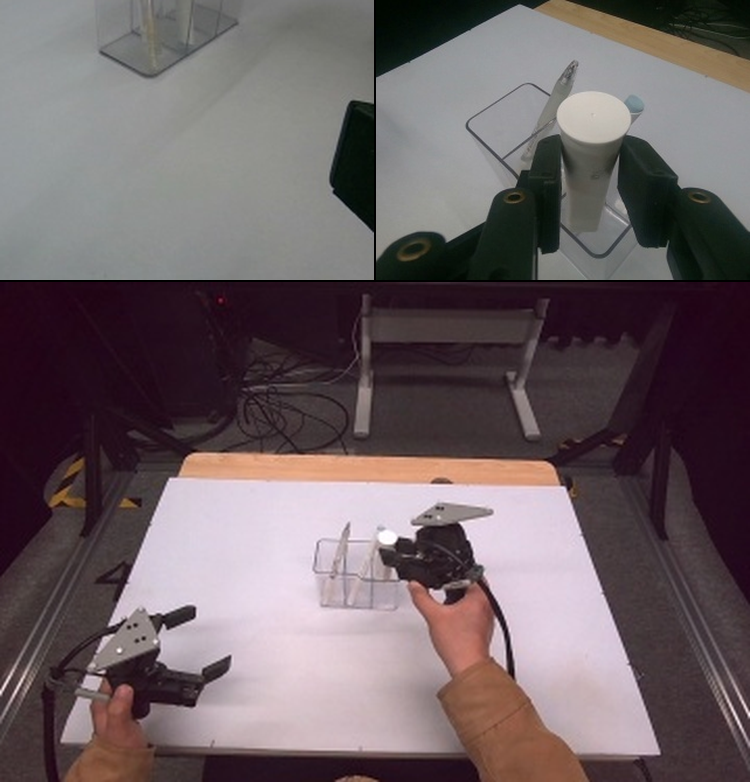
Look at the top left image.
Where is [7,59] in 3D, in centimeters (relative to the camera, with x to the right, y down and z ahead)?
(-14.3, -6.5, 27.6)

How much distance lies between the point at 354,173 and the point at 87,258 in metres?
0.124

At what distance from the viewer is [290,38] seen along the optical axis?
33.8 cm

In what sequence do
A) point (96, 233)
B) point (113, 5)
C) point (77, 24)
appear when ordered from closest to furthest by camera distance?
1. point (96, 233)
2. point (113, 5)
3. point (77, 24)

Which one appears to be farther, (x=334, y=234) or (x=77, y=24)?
(x=77, y=24)

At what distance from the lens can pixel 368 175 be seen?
0.277 feet

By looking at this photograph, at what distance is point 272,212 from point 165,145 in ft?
0.232

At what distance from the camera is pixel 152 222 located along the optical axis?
0.187m

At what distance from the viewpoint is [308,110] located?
26.6 centimetres

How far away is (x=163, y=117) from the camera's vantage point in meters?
0.246

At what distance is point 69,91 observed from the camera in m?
0.254

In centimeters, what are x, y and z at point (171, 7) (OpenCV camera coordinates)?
(-1.1, -8.9, 24.8)

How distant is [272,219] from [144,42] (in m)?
0.143

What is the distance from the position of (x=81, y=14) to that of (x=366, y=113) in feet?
1.021

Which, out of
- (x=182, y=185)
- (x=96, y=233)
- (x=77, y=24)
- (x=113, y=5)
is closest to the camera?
(x=96, y=233)

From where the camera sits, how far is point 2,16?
0.324m

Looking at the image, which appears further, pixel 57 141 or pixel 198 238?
pixel 57 141

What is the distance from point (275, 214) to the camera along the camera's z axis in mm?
201

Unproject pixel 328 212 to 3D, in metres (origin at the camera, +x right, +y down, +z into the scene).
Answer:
(0.072, 0.037, 0.206)

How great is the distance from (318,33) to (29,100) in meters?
0.256

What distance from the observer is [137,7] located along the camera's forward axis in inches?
9.44

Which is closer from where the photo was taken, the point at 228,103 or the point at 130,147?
the point at 130,147

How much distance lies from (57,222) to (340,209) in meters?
0.146
